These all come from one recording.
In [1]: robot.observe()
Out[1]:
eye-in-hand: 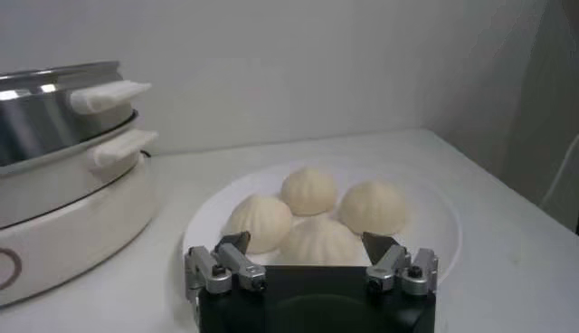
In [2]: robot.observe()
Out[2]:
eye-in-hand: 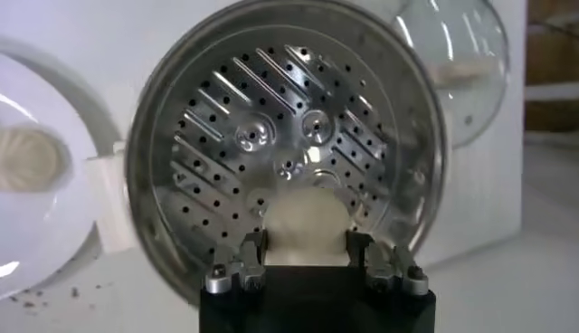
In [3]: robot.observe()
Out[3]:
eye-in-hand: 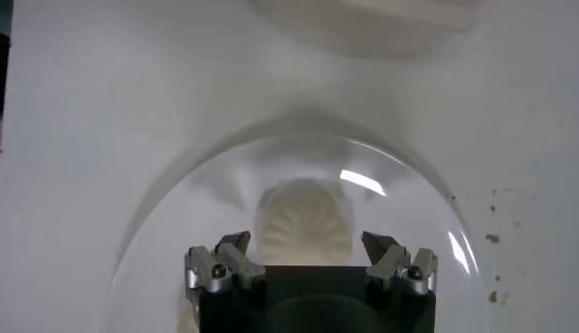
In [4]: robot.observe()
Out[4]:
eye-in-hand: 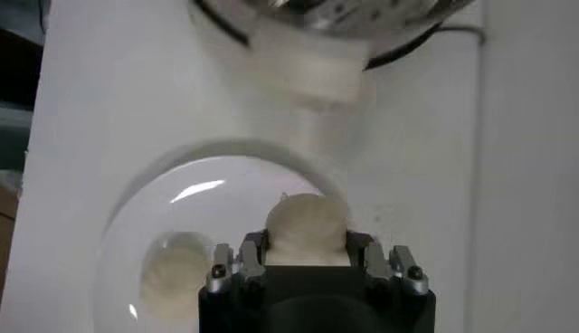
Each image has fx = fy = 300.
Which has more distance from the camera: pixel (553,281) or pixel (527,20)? Pixel (527,20)
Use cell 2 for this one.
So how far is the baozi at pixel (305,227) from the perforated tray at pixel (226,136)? 5.4 inches
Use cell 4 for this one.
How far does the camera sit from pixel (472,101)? 18.4 inches
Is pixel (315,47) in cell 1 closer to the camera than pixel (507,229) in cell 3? No
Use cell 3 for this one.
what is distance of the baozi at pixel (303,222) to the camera 10.2 inches
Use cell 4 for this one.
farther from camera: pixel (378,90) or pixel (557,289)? Pixel (378,90)
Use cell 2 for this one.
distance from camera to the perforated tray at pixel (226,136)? 12.0 inches
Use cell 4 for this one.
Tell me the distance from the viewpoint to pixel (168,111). 15.4 inches
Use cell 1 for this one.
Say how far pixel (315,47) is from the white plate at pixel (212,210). 14.5 inches
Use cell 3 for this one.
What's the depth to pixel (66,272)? 9.6 inches
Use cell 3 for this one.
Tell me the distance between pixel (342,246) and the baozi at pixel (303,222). 1.6 inches
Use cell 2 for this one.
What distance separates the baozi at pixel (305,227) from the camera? 8.8 inches
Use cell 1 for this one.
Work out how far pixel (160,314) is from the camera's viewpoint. 10.9 inches
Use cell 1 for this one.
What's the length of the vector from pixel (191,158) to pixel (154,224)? 8.5 inches
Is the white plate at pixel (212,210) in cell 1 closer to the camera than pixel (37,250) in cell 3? No
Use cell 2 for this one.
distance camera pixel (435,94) 11.3 inches
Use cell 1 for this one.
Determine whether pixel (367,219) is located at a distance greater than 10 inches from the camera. Yes
